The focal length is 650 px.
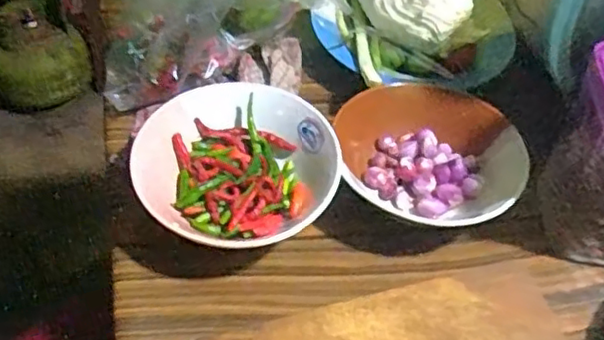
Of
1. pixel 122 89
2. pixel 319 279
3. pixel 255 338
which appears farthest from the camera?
pixel 122 89

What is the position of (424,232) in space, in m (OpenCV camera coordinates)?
(0.100, 0.052, 0.548)

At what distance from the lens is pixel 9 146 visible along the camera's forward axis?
1.572 m

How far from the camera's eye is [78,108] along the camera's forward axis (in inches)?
64.10

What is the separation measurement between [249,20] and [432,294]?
12.61 inches

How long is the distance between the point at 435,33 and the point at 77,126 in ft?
4.069

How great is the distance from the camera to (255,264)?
1.691ft

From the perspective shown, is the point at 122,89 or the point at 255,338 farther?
the point at 122,89

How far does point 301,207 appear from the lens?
0.512 m

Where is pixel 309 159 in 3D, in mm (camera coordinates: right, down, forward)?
(5, -9, 538)

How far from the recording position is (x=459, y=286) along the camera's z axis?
0.492 metres

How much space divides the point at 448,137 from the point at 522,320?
0.604ft

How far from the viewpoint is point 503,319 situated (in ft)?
1.560

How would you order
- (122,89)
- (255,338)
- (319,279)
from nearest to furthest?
(255,338) → (319,279) → (122,89)

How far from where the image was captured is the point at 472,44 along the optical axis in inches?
25.25

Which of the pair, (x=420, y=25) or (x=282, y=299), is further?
(x=420, y=25)

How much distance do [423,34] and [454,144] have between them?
116 mm

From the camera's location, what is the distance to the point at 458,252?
0.541 metres

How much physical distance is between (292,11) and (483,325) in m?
0.367

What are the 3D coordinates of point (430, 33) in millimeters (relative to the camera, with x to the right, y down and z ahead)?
(121, -131, 632)

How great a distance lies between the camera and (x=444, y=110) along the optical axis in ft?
1.964

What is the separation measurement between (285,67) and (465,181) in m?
0.198
